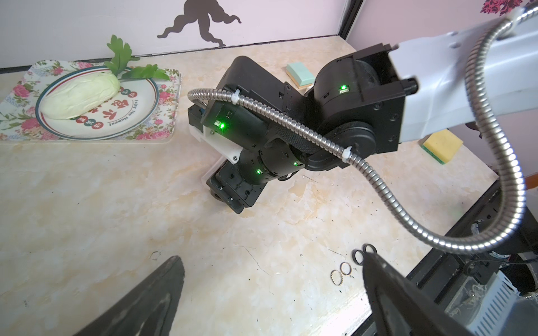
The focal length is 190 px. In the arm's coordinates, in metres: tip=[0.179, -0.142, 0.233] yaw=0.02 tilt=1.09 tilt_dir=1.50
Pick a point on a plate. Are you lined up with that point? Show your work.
Plate: pixel (129, 107)
Spot straight below the gripper: (247, 289)
Gap right in the picture ≈ -0.267 m
Gap up in the picture ≈ 0.298 m
Picture right, in the arm's axes = (cos(yaw), sin(yaw)) = (cos(0.02), sin(0.02)) = (1.000, 0.020)
Picture up, in the arm's axes = (-sin(yaw), cos(yaw)) = (-0.020, 1.000)
Move = gap right × picture right + gap up × picture up = -0.267 × (1.000, 0.020) + 0.298 × (-0.020, 1.000) = (-0.273, 0.293) m
Goal = tip + move = (0.179, -0.142) + (-0.273, 0.293) = (-0.094, 0.151) m
Length of the move = √((-0.273)² + 0.293²) = 0.400 m
Lined up (within 0.02 m)? 0.400 ≥ 0.02, so no
